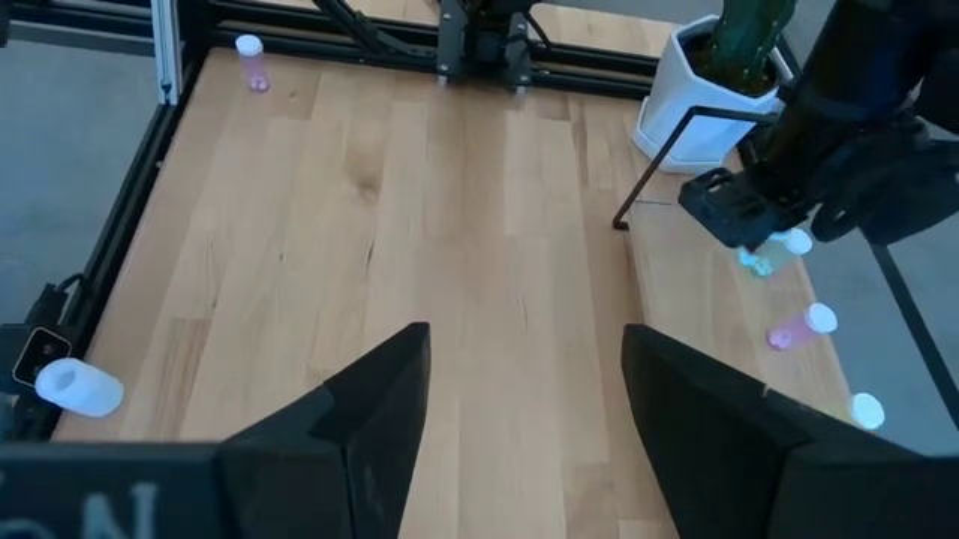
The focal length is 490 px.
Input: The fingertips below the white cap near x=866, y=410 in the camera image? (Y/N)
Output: N.
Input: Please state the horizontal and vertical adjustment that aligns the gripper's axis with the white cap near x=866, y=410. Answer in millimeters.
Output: right 305 / down 194
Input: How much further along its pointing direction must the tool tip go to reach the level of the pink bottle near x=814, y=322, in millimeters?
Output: 286
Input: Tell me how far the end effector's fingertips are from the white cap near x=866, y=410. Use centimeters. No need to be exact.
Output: 43
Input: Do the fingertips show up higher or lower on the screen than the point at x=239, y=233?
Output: Lower.
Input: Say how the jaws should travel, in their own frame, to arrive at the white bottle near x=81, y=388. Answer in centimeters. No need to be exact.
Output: left 31 / down 16 / forward 21
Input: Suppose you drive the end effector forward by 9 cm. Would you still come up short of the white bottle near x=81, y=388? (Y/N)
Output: Y.
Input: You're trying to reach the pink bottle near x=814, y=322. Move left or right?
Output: right
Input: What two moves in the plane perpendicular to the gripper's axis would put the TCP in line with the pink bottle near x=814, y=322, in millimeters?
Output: right 288 / down 144
